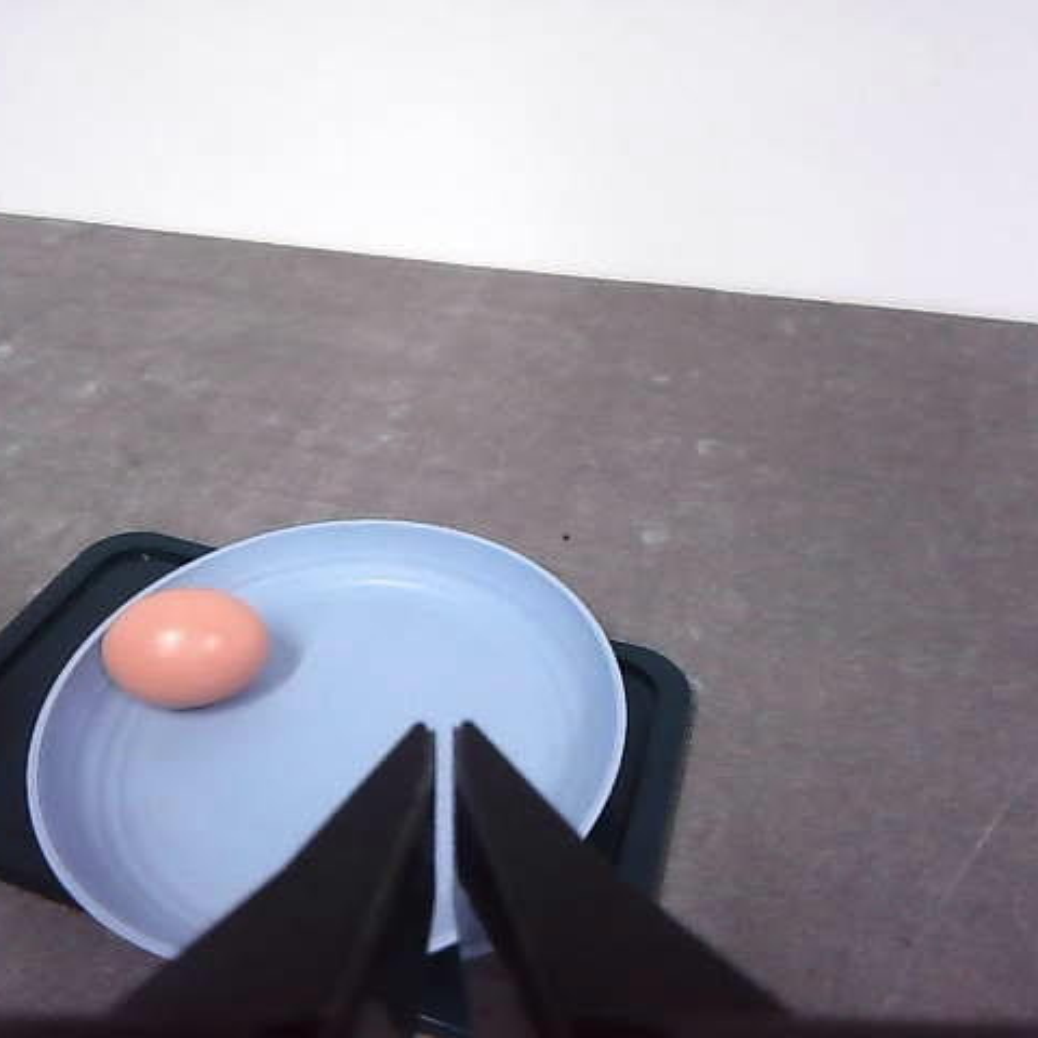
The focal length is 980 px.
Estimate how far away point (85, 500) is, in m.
0.484
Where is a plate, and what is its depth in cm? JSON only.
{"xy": [169, 812], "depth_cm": 32.9}
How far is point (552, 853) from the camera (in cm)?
8.8
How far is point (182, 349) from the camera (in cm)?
61.1
